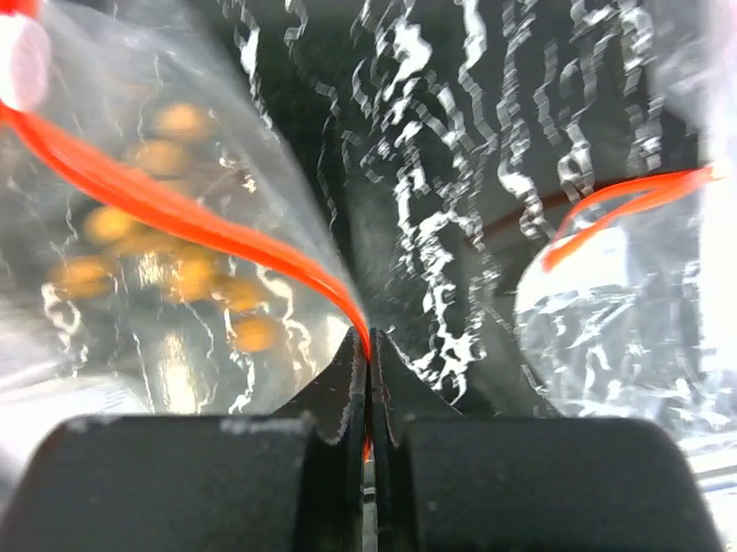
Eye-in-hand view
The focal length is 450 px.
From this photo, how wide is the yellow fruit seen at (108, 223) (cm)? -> 2.6
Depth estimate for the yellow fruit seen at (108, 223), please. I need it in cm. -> 35.2
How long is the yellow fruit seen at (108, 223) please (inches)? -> 1.5
